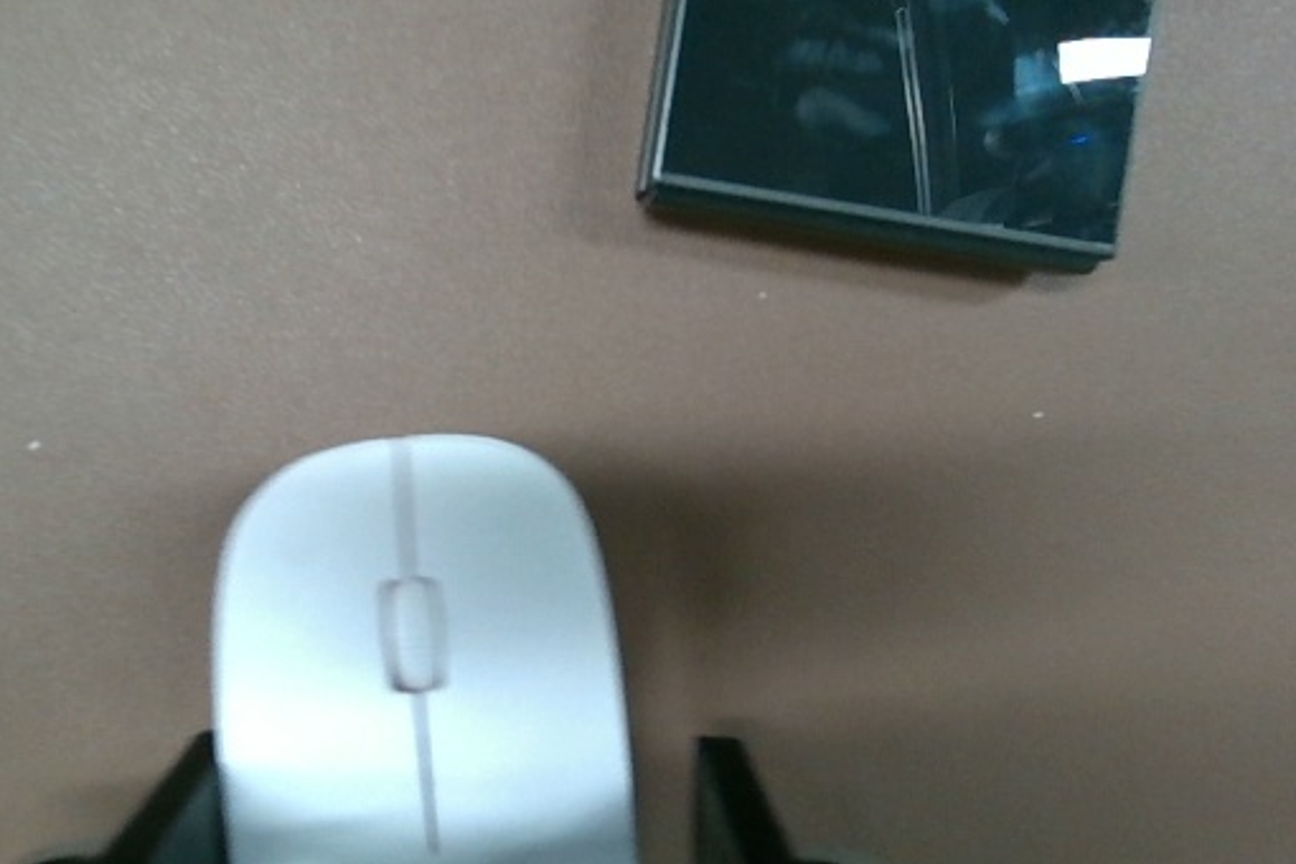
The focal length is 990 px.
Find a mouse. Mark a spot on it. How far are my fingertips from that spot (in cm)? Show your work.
Where the fingertips would meet: at (469, 777), depth ≈ 16.4 cm
Mouse: at (425, 735), depth ≈ 13.8 cm
Forward = object depth - fingertip depth = 13.8 - 16.4 = -2.6 cm
Right of the fingertips ≈ -0.5 cm
Down from the fingertips ≈ -1.6 cm
Distance = √(forward² + right² + down²) = √((-2.6)² + (-0.5)² + (-1.6)²) = 3.1 cm
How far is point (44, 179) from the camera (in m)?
0.148
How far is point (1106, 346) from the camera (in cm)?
15.9
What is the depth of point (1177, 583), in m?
0.162
